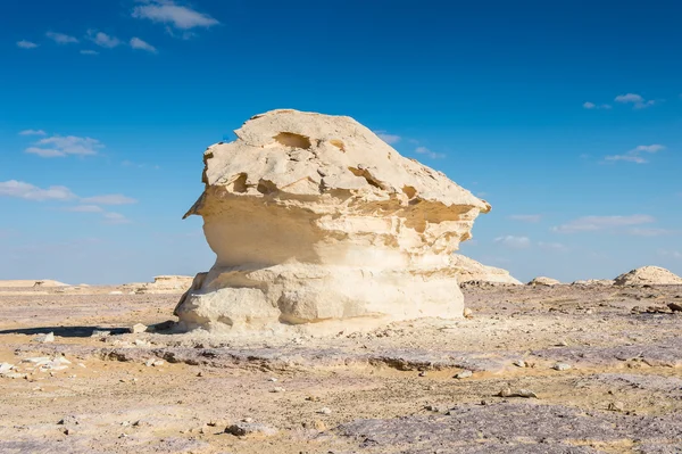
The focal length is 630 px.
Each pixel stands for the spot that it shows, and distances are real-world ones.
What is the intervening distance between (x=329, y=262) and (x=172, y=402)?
4216mm

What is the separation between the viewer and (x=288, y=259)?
1031 cm

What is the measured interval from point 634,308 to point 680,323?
3.32 metres

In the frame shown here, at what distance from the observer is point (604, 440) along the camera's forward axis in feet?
15.8

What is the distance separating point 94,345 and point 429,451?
721cm

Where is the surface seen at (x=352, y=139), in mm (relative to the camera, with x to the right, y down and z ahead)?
(210, -1542, 11094)

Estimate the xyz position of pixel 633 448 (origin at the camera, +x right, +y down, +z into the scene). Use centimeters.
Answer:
(216, 164, 465)

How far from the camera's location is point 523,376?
24.2 ft

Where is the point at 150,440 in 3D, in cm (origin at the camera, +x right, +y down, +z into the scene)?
(-156, 175, 517)

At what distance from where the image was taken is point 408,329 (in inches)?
404

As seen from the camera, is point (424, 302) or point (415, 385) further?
point (424, 302)

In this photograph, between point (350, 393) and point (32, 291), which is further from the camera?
point (32, 291)

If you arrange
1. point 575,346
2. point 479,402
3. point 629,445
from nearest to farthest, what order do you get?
1. point 629,445
2. point 479,402
3. point 575,346

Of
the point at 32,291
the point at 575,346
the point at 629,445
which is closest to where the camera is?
the point at 629,445

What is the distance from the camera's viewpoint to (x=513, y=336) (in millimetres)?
9859

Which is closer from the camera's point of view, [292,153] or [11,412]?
[11,412]

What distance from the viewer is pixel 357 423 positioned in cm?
550

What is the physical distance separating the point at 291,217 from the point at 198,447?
553cm

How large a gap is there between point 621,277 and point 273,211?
72.7ft

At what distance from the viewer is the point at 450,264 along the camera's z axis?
1254 centimetres

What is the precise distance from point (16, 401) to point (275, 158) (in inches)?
206

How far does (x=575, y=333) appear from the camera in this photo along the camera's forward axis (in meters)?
9.88

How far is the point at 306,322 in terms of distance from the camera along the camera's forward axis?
32.8 ft
